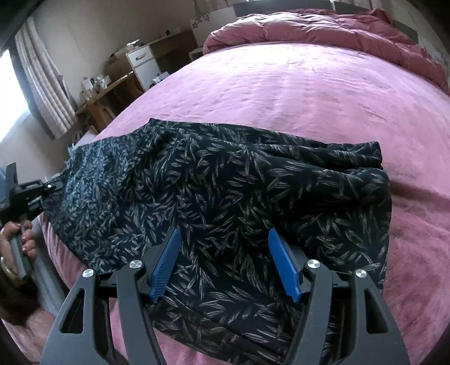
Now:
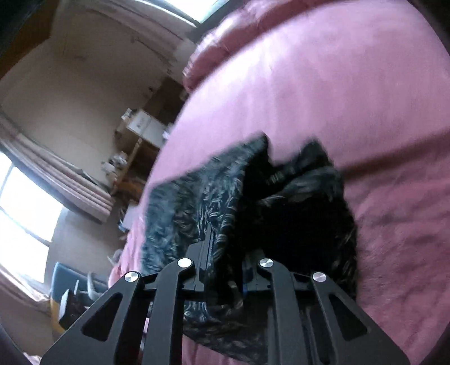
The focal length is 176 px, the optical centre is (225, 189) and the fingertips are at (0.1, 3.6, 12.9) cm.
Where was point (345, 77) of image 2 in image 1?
[386, 117]
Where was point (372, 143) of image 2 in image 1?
[397, 172]
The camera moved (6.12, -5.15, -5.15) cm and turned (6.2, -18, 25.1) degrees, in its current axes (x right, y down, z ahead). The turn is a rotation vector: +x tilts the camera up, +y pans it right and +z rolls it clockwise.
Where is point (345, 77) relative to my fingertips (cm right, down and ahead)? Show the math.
In image 1: (386, 117)
Lens distortion: too large to triangulate
Estimated depth ≈ 16.6 cm
Right of the camera ≈ 17.0 cm
Down from the camera ≈ -16.0 cm
From the fingertips = (right, down, depth) - fingertips = (17.0, -16.0, 16.6) - (0.1, 3.6, 12.9) = (16.9, -19.6, 3.7) cm
Between the fingers? no
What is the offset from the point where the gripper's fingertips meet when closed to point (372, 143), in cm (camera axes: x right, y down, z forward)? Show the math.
In image 1: (397, 172)
Lens distortion: too large to triangulate
Estimated depth ≈ 11.4 cm
Right of the camera ≈ 13.4 cm
Down from the camera ≈ -4.2 cm
From the fingertips = (right, down, depth) - fingertips = (13.4, -4.2, 11.4) - (0.1, 3.6, 12.9) = (13.3, -7.8, -1.5) cm
Between the fingers? no
